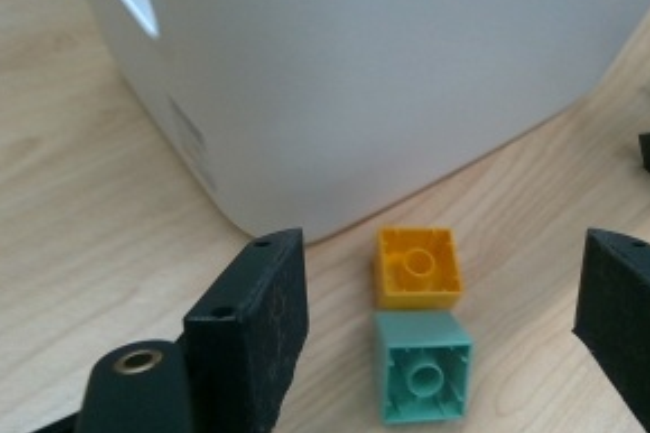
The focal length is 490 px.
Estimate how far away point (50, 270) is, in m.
0.19
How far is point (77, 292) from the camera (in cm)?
18.8
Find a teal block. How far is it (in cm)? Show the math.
Position in the image: (424, 344)
Edges: (422, 313), (427, 421)
Apparent size = √((427 - 422)² + (421 - 313)²) = 108 px
Physical size ≈ 4.0 cm
Distance from the camera = focal length × physical size / apparent size = 490 × 4.0 / 108 = 18.1 cm
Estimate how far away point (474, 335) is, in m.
0.21
